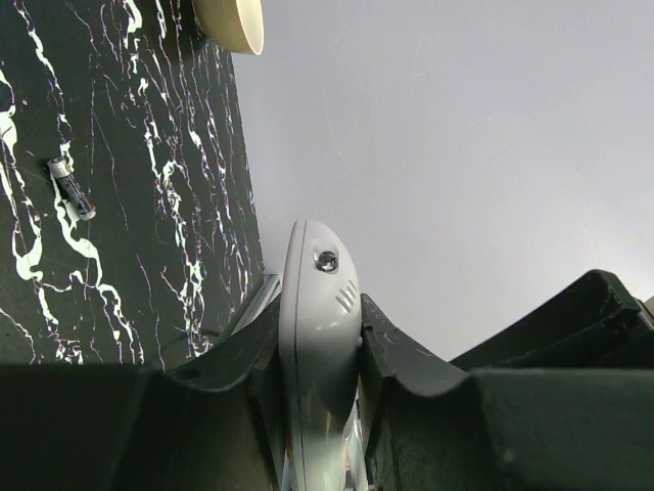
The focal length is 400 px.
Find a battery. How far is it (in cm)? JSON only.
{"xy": [59, 169], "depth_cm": 24.4}
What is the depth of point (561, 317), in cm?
16.3
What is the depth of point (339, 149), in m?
0.68
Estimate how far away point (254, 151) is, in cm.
66.9
